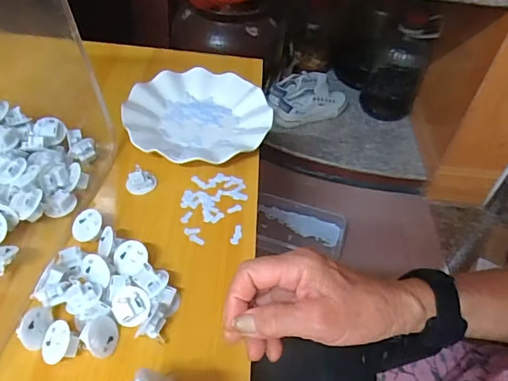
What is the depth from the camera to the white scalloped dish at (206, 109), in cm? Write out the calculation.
Opposite edges: (121, 113), (273, 117)
Real span across the view ≈ 19.7 cm
Apparent span = √((273 - 121)² + (117 - 113)²) = 152 px
Focal length ≈ 440 px
Depth = focal length · real span / apparent span = 440 · 19.7 / 152 = 57.0 cm
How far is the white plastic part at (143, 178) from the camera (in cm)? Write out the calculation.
Opposite edges: (128, 174), (153, 190)
Real span across the view ≈ 3.3 cm
Apparent span = √((153 - 128)² + (190 - 174)²) = 30 px
Depth = focal length · real span / apparent span = 440 · 3.3 / 30 = 48.4 cm
